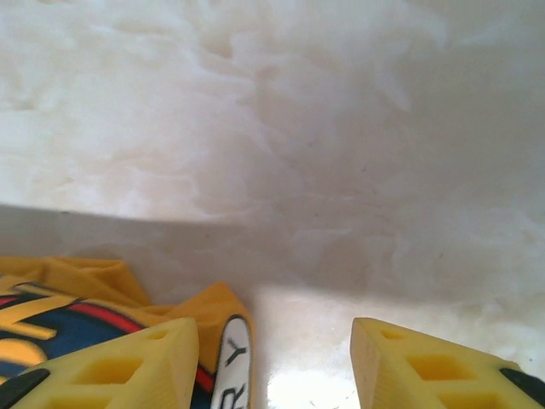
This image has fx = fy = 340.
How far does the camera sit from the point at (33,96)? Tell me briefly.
Depth: 13.8 cm.
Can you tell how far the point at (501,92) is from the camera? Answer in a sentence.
It's roughly 11.8 cm from the lens.
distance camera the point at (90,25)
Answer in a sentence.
It's 13.4 cm away.
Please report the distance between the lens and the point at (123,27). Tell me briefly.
Roughly 13.3 cm from the viewpoint.
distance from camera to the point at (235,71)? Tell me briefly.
Close to 12.9 cm.
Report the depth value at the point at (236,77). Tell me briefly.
Somewhere near 12.9 cm.
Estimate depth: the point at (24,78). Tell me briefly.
Maybe 13.9 cm.
